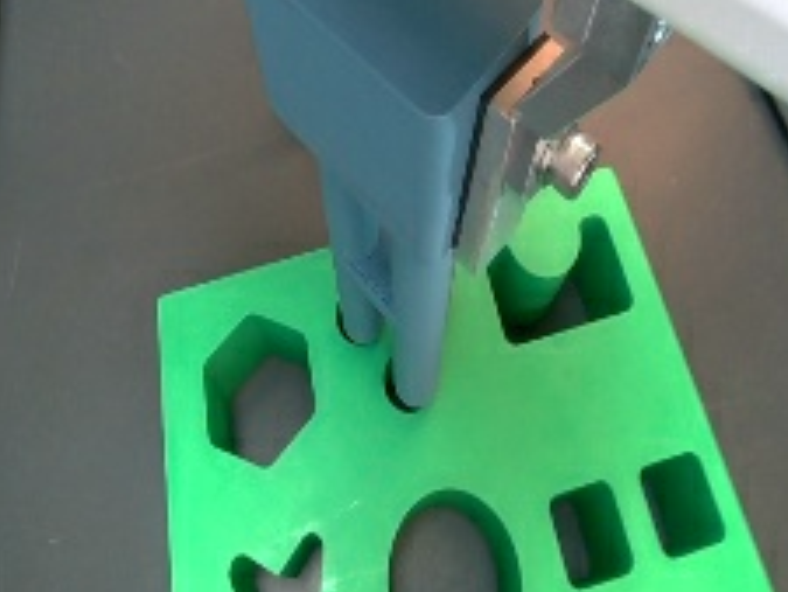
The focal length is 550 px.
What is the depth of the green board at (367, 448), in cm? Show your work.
Physical span: about 23.2 cm
Edge pixels: (165, 459), (707, 430)
Span in the image = sqrt((707 - 165)^2 + (459 - 430)^2) = 543 px
Depth = focal length * physical span / span in the image = 550 * 23.2 / 543 = 23.5 cm
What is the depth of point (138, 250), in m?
0.328
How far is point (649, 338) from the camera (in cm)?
24.4
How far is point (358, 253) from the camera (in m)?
0.200
